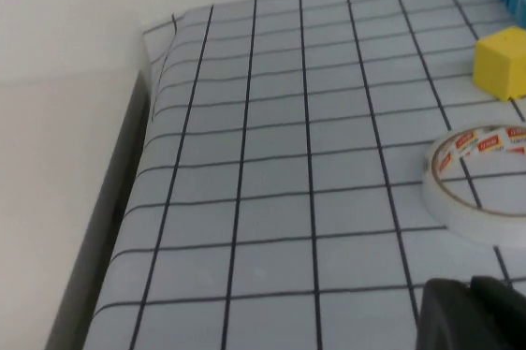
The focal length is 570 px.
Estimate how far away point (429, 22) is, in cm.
52.4
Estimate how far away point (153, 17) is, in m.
0.68
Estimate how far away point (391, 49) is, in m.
0.50
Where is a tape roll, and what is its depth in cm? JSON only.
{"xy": [485, 226], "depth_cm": 30.6}
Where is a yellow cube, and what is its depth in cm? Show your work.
Pixel: (510, 56)
Endpoints: (508, 28), (508, 98)
Span in pixels = 98 - 28 = 70 px
Real span ≈ 5.2 cm
Depth = focal length * real span / span in pixels = 570 * 5.2 / 70 = 42.3 cm
